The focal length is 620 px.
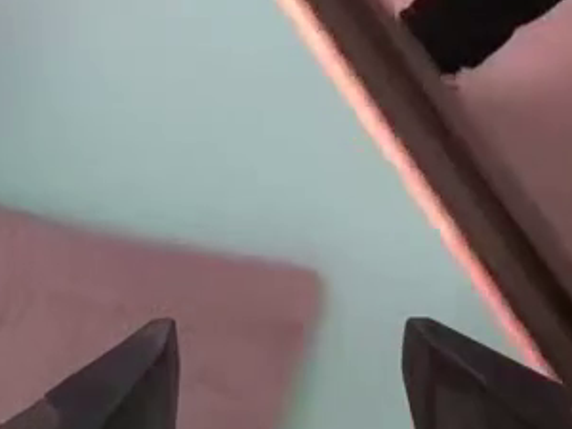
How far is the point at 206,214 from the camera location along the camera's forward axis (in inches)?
7.03

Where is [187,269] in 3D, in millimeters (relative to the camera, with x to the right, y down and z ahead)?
(-28, 16, 174)

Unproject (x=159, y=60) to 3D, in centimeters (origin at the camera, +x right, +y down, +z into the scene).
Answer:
(-4.1, -4.9, 19.6)

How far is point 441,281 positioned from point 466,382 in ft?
0.27

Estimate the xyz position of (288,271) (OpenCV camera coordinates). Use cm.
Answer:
(0.0, 1.6, 17.0)

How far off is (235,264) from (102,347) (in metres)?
0.04

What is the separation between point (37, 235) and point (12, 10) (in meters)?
0.09

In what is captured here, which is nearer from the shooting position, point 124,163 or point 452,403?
point 452,403

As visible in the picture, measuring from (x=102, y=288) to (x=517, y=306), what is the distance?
0.371 ft

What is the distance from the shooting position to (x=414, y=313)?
0.16 meters

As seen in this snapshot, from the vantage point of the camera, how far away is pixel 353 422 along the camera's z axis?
0.16 m

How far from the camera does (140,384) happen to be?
0.254 feet

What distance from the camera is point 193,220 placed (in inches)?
7.04

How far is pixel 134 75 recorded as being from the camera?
19.6 centimetres

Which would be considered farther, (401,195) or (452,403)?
(401,195)

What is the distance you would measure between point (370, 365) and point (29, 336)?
9.9 cm

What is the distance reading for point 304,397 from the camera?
0.16m

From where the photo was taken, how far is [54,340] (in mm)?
175

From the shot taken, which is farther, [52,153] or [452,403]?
[52,153]

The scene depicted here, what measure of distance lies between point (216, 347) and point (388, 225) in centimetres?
5.7

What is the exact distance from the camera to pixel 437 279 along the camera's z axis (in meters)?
0.16
